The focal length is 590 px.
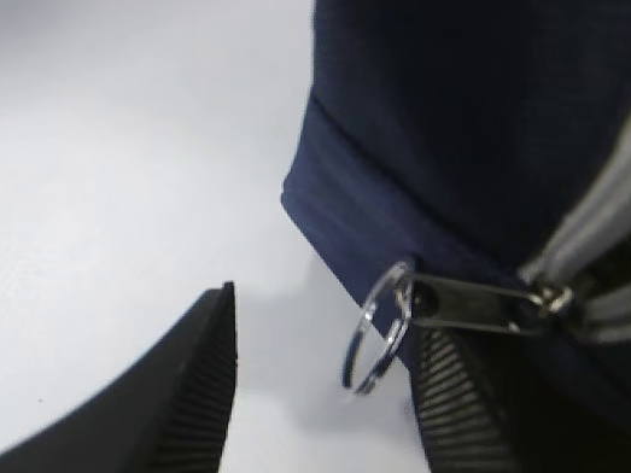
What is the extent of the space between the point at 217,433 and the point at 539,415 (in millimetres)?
57

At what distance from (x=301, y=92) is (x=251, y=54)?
0.081 ft

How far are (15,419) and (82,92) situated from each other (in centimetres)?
11.0

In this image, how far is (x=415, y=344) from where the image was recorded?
0.393 feet

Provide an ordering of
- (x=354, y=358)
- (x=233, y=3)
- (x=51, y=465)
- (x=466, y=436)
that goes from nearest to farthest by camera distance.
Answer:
1. (x=51, y=465)
2. (x=466, y=436)
3. (x=354, y=358)
4. (x=233, y=3)

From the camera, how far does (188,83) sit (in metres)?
0.217

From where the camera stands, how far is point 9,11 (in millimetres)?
222

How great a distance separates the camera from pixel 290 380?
0.186 meters

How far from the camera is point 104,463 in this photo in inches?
2.60

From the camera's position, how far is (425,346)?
0.111 m

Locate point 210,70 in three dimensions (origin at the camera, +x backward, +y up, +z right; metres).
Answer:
(-0.219, 0.062, -0.039)

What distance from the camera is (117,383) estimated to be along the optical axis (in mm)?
85

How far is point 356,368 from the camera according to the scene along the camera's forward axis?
185mm

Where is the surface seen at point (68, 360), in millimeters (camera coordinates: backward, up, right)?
(-185, -37, -75)

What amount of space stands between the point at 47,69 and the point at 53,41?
0.040 feet

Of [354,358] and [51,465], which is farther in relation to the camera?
[354,358]

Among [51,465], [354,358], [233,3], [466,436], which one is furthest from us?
[233,3]

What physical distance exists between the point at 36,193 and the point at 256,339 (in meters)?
0.088

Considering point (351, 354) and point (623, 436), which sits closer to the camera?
point (623, 436)

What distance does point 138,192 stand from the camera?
0.665 ft

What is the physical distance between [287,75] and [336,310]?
0.296 ft

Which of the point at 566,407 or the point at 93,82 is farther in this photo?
the point at 93,82

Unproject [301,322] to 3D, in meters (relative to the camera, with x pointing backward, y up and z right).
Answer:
(-0.192, -0.028, -0.005)
